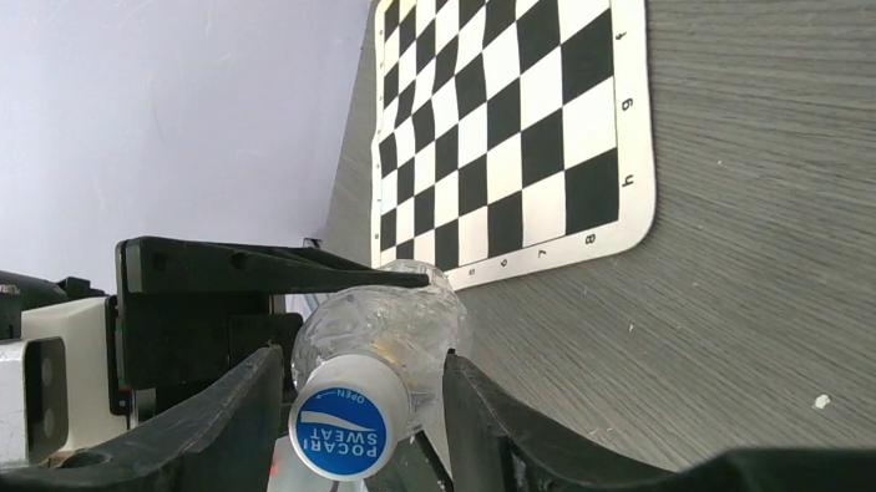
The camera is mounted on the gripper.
**Question:** Would the white cap near (347,424) be narrow enough to fit between fingers spread 6 cm apart?
A. No B. Yes
**Answer:** B

**Question:** is the white cap near (347,424) down or up from the bottle in the frame
A. down B. up
**Answer:** A

